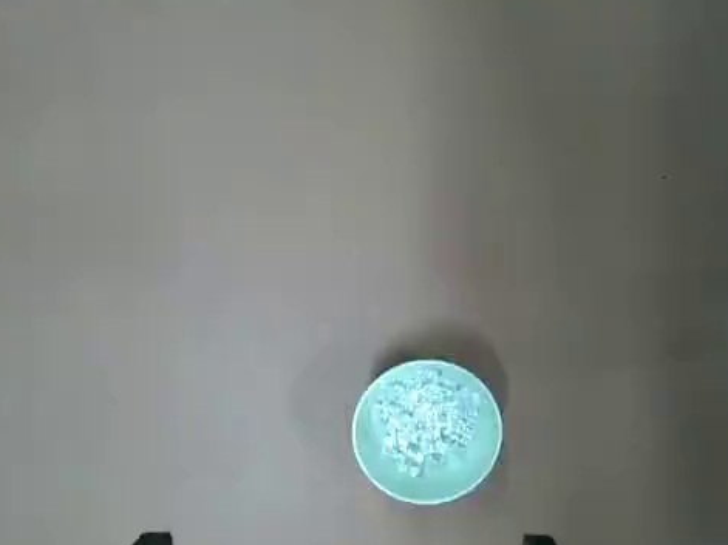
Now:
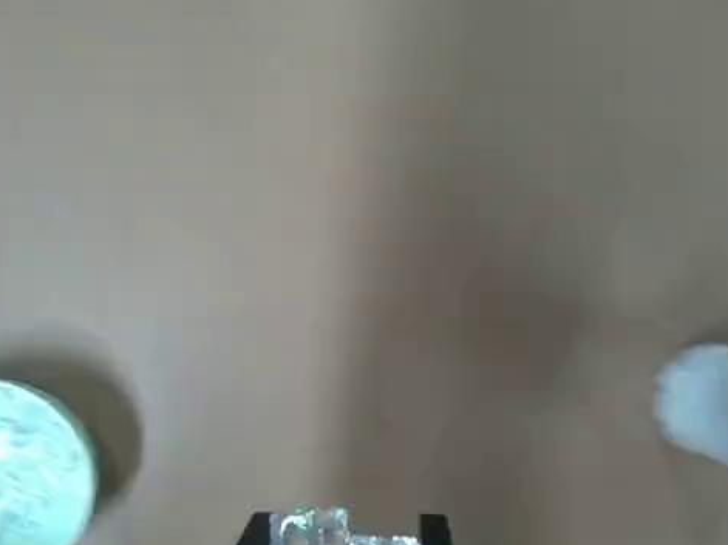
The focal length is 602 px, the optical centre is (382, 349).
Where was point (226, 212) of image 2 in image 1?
[552, 212]
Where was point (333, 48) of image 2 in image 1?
[618, 72]
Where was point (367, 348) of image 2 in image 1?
[668, 297]
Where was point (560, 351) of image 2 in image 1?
out of view
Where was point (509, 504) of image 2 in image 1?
out of view
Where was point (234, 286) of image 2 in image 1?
[563, 266]
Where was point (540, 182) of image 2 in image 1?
out of view
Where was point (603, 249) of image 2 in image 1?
out of view
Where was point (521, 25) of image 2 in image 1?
out of view
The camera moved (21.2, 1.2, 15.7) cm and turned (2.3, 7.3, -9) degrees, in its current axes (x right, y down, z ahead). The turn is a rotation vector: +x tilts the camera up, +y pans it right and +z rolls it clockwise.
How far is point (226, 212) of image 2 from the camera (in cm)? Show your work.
Match in image 1: (552, 212)
Lens distortion: small
With the camera's turn undone = (552, 212) rotated by (-2.3, -7.3, 9) degrees = (488, 262)
Shift in x = 488 - 226 = 262 px
Pixels from centre = 488 - 382 = 106 px
Depth = (focal length * move right - pixels from centre * move ahead) / shift = (602 * 21.2 - 106 * 15.7) / 262 = (12762.4 - 1664.2) / 262 = 11098.2 / 262 = 42.4 cm
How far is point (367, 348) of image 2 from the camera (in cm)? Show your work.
Match in image 1: (668, 297)
Lens distortion: small
With the camera's turn undone = (668, 297) rotated by (-2.3, -7.3, 9) degrees = (581, 360)
Shift in x = 581 - 367 = 214 px
Pixels from centre = 581 - 382 = 199 px
Depth = (focal length * move right - pixels from centre * move ahead) / shift = (602 * 21.2 - 199 * 15.7) / 214 = (12762.4 - 3124.3) / 214 = 9638.1 / 214 = 45.0 cm
